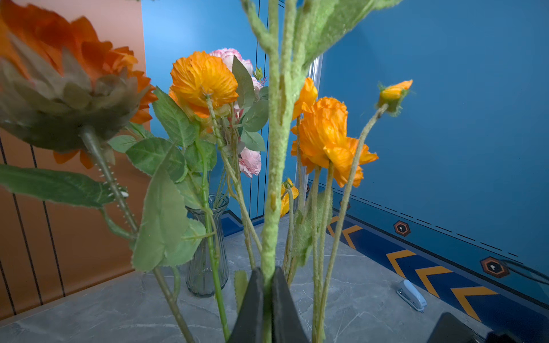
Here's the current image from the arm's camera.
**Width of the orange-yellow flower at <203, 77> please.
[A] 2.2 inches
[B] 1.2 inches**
A

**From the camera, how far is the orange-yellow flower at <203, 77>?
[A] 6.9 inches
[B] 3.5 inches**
A

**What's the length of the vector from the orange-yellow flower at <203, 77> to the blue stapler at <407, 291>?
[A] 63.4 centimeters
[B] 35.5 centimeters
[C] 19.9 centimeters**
A

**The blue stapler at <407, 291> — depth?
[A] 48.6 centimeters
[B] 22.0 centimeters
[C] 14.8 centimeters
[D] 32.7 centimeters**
A

